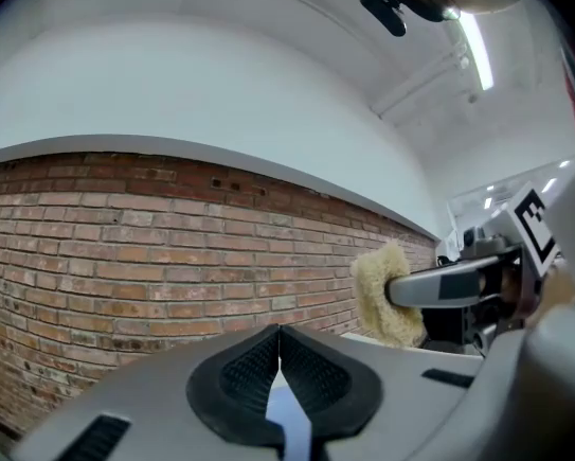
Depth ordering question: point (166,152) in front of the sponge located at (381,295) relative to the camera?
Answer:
no
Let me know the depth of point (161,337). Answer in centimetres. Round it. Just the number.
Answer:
35
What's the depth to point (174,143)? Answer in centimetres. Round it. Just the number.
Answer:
43
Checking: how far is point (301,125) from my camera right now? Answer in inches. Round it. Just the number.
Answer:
30
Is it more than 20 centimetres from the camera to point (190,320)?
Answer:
yes
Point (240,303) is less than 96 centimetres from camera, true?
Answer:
yes
